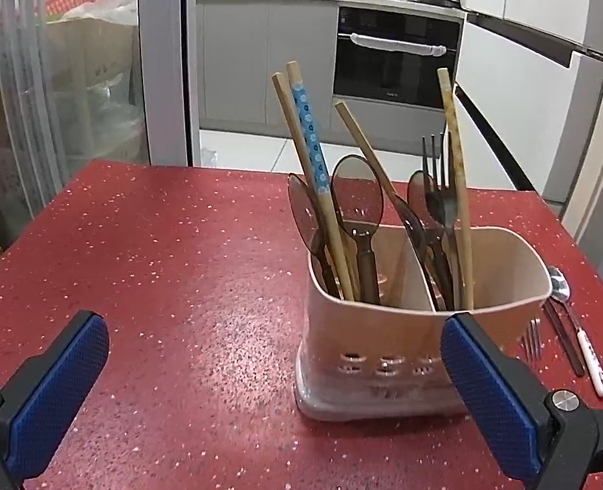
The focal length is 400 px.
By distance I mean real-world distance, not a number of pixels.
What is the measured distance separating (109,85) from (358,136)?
63.8 cm

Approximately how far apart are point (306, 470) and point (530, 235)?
1.415 feet

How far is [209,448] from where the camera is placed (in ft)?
0.839

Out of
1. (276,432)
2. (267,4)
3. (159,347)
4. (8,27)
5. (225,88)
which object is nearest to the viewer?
(276,432)

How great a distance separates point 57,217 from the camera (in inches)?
18.03

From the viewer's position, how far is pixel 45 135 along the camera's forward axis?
2.068 feet

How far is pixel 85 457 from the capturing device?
0.756 ft

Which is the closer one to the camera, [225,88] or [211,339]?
[211,339]

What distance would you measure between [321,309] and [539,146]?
64.6cm

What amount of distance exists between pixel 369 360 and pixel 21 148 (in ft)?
2.583

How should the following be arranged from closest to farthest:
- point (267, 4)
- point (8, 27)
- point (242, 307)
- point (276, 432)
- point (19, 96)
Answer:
point (276, 432), point (242, 307), point (8, 27), point (19, 96), point (267, 4)

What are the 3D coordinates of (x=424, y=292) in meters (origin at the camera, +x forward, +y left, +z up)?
(0.242, -0.077, -0.031)

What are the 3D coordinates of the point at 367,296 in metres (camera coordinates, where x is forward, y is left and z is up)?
(0.256, -0.043, -0.034)

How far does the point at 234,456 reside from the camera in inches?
9.96

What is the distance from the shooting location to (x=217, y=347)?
33.1 centimetres

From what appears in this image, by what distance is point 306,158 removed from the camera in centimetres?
23.4

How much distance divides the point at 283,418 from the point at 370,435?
0.067 metres

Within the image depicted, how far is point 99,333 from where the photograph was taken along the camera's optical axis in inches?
3.99

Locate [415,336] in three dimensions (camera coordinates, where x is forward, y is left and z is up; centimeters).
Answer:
(21.7, -6.4, -5.3)

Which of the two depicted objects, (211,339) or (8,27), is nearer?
(211,339)

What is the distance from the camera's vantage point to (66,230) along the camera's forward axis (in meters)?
0.440

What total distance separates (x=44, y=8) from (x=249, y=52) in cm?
143.4

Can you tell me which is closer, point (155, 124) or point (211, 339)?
point (211, 339)
